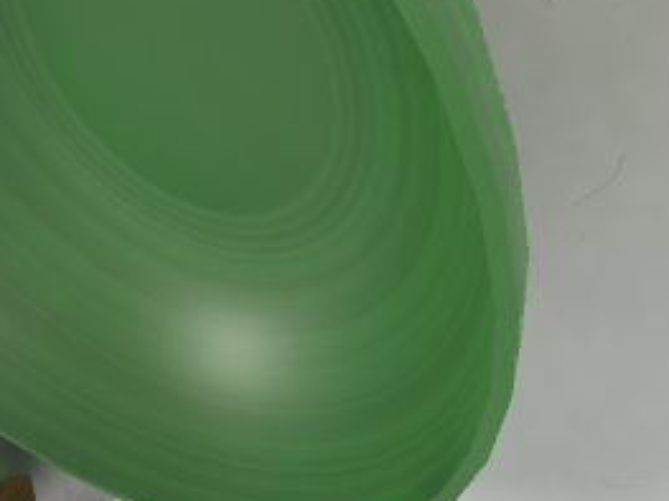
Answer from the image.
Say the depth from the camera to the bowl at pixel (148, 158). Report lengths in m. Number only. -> 0.197
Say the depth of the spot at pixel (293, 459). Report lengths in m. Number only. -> 0.184
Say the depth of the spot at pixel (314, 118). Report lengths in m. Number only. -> 0.164
